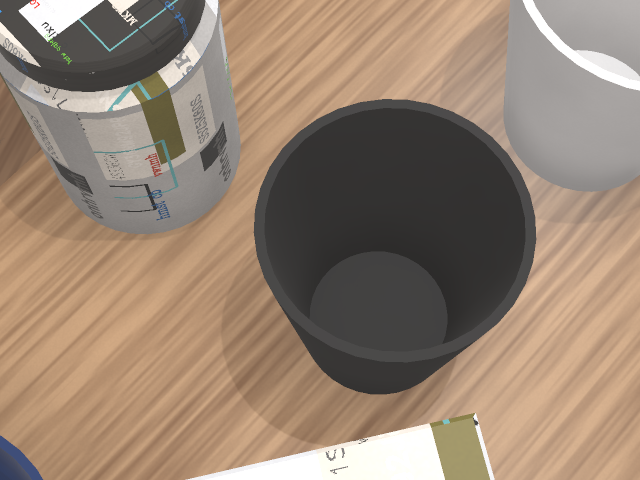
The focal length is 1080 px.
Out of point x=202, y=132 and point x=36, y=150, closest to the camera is point x=202, y=132.
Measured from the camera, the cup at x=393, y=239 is 15.4 inches away.
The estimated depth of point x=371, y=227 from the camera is 15.1 inches.
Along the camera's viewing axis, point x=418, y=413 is 15.1 inches out.
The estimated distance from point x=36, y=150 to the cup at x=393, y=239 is 5.7 inches.
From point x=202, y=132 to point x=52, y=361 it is 4.2 inches.
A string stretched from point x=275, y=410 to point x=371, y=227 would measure 2.9 inches.
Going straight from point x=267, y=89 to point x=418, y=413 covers 5.5 inches.
